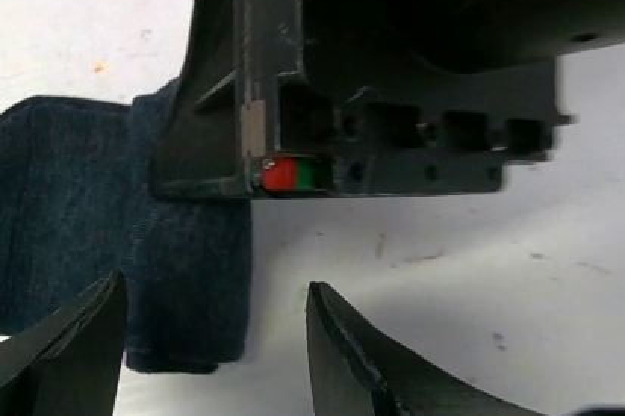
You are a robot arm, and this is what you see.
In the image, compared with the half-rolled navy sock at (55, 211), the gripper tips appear lower.
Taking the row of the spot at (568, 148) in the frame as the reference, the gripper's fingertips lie below it.
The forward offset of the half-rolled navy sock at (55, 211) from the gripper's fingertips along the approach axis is 4.7 cm.
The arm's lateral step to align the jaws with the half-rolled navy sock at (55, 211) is 5.7 cm to the left.
